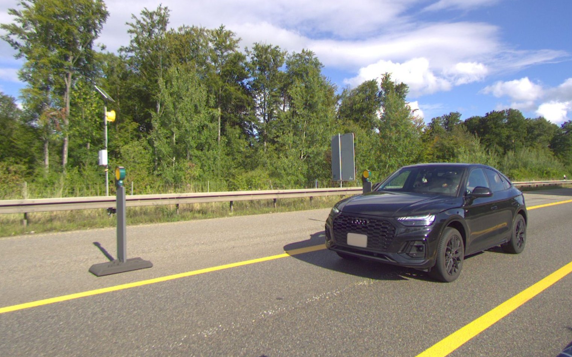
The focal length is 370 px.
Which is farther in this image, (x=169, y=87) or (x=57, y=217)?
(x=169, y=87)

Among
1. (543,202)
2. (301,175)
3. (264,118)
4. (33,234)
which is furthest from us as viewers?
(264,118)

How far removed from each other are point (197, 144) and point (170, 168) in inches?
143

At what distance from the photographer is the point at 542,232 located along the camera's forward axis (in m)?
9.32

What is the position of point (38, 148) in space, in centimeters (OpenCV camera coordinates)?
(-3369, -397, 4966)

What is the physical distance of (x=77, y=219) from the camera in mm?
9386

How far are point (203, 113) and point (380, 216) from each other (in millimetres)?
21741

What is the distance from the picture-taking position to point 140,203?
10393mm

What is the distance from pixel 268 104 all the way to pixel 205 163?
164 feet

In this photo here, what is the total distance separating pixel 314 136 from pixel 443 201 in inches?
1085

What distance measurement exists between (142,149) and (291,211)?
14277mm

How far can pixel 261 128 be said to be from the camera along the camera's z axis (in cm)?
6769

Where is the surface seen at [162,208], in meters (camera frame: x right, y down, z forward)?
(-3.59, 0.83, 10.74)

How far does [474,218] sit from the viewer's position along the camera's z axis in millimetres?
5622

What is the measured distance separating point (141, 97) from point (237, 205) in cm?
5013

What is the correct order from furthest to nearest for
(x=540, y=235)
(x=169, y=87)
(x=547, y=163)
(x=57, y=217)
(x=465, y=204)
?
(x=547, y=163) > (x=169, y=87) > (x=57, y=217) > (x=540, y=235) > (x=465, y=204)

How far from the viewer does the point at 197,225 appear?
9.64 m

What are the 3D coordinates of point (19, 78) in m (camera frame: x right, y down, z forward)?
(-36.82, -13.29, 50.00)

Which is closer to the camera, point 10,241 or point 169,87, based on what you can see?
point 10,241

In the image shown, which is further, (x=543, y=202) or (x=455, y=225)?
(x=543, y=202)

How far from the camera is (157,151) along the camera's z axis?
25257 millimetres

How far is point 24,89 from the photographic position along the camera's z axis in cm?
4391

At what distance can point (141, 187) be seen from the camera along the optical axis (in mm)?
20869
